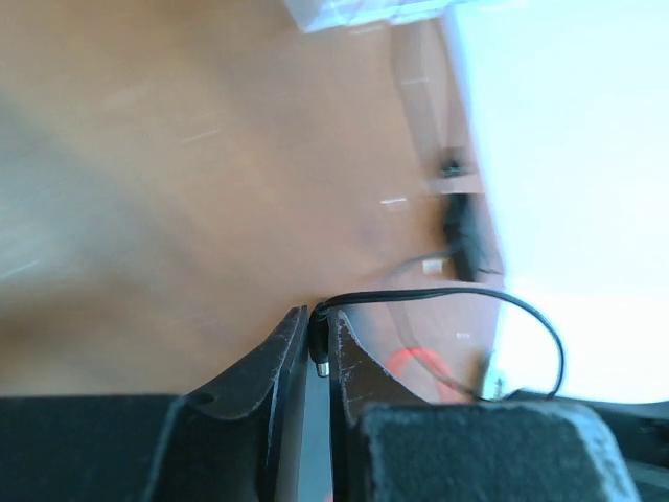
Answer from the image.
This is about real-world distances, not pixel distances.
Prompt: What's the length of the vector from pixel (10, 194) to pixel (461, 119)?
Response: 481 millimetres

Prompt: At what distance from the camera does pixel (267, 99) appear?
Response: 217 millimetres

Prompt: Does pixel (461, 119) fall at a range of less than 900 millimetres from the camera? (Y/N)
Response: Y

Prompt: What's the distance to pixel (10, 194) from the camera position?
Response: 125 millimetres

